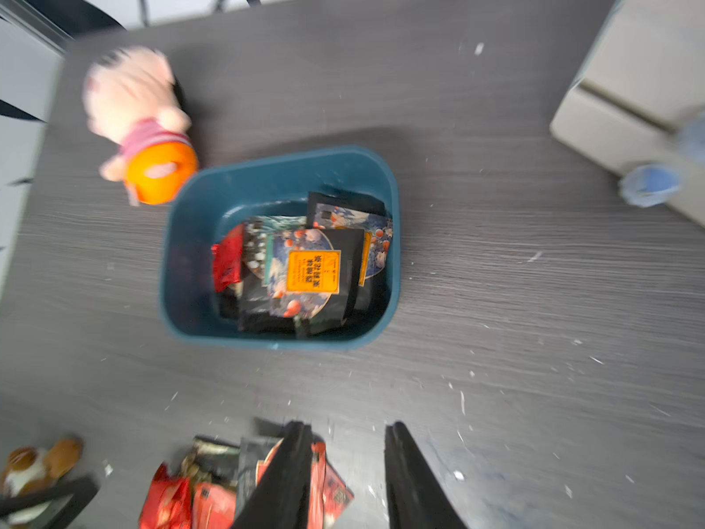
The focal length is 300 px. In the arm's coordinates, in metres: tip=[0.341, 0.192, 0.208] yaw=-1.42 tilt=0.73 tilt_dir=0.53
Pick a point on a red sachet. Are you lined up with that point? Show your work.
Red sachet: pixel (167, 508)
Where the gripper would land, going straight down: (426, 368)
Gap right in the picture ~ -0.255 m
Gap up in the picture ~ -0.131 m
Picture right, in the arm's axes = (cos(yaw), sin(yaw)) = (cos(-1.42), sin(-1.42)) = (0.150, -0.989)
Picture up, in the arm's axes = (-sin(yaw), cos(yaw)) = (0.989, 0.150)
Move = gap right * picture right + gap up * picture up = -0.255 * (0.150, -0.989) + (-0.131) * (0.989, 0.150) = (-0.168, 0.233) m
Goal = tip + move = (0.341, 0.192) + (-0.168, 0.233) = (0.173, 0.425) m
Length of the move = sqrt((-0.168)**2 + 0.233**2) = 0.287 m
Lined up (within 0.02 m)? 0.287 >= 0.02, so no
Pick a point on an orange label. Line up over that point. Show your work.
Orange label: pixel (314, 265)
Where the gripper would land, going straight down: (426, 368)
Gap right in the picture ~ -0.092 m
Gap up in the picture ~ 0.087 m
Picture right, in the arm's axes = (cos(yaw), sin(yaw)) = (cos(-1.42), sin(-1.42)) = (0.150, -0.989)
Picture up, in the arm's axes = (-sin(yaw), cos(yaw)) = (0.989, 0.150)
Move = gap right * picture right + gap up * picture up = -0.092 * (0.150, -0.989) + 0.087 * (0.989, 0.150) = (0.072, 0.104) m
Goal = tip + move = (0.341, 0.192) + (0.072, 0.104) = (0.413, 0.296) m
Length of the move = sqrt(0.072**2 + 0.104**2) = 0.126 m
Lined up to begin with (within 0.02 m)? 0.126 >= 0.02, so no
